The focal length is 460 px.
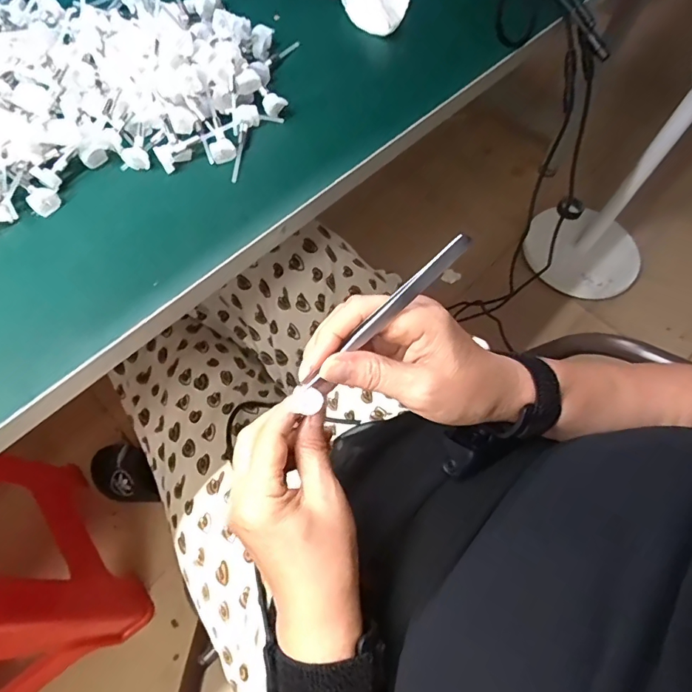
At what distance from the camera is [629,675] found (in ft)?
0.649

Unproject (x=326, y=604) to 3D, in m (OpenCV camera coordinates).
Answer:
(-0.010, 0.138, 0.248)

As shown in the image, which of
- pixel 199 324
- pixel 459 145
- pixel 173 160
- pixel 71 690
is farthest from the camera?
pixel 459 145

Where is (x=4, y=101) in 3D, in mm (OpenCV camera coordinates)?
(-260, -186, 353)

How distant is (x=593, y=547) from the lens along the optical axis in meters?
0.239

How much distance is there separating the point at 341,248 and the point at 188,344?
20.6 centimetres

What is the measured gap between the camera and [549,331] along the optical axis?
1.186m

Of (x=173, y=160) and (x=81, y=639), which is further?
(x=81, y=639)

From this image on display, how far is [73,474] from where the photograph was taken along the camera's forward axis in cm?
91.7

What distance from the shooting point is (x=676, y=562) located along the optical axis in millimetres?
216

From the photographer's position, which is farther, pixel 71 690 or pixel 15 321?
pixel 71 690

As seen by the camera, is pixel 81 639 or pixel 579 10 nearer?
pixel 579 10

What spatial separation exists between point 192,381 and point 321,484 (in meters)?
0.277

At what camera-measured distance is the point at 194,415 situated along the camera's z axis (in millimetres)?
479

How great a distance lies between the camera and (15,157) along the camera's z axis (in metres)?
0.330

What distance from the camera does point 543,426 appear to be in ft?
0.997

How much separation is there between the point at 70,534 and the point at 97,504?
0.536ft

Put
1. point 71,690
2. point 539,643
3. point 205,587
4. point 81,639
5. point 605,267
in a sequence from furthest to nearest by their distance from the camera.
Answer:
point 605,267, point 71,690, point 81,639, point 205,587, point 539,643

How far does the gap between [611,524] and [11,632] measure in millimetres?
680

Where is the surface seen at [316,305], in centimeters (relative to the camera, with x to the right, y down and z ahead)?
(-3.1, -4.3, 49.0)

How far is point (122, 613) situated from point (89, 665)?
0.156m

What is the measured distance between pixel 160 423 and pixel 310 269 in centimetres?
23.3

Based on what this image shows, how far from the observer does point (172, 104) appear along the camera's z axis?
1.188ft
